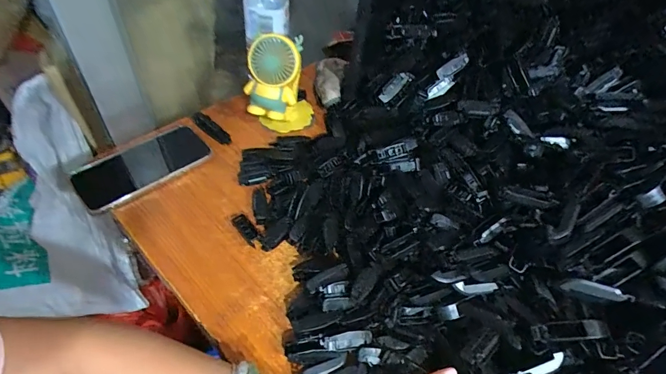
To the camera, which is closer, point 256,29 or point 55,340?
point 55,340

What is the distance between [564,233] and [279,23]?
47.2 cm

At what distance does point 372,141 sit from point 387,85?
7.9 centimetres

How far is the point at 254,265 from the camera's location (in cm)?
43.0

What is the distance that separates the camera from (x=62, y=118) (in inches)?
26.04

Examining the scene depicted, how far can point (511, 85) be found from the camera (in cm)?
47.8

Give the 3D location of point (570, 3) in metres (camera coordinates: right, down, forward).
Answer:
(0.317, -0.246, 0.501)

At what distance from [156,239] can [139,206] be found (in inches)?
2.23

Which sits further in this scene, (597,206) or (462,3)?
(462,3)

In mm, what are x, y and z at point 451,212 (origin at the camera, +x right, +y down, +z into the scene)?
(129, 28, 410)

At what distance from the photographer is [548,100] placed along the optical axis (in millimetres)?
469

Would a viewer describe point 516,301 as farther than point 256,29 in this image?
No

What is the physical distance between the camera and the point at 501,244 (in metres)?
0.383

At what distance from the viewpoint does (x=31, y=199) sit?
0.713m

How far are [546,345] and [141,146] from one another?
540mm

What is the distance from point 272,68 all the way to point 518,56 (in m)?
0.321

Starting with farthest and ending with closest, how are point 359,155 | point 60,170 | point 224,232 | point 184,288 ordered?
point 60,170, point 359,155, point 224,232, point 184,288

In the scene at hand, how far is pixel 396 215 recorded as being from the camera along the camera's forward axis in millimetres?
421

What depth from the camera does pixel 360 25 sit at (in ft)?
1.716

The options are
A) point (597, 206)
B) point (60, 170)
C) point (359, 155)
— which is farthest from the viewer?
point (60, 170)

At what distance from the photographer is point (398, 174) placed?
44.9 cm

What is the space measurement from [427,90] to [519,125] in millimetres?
124

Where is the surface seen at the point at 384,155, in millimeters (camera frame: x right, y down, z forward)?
(65, -40, 471)
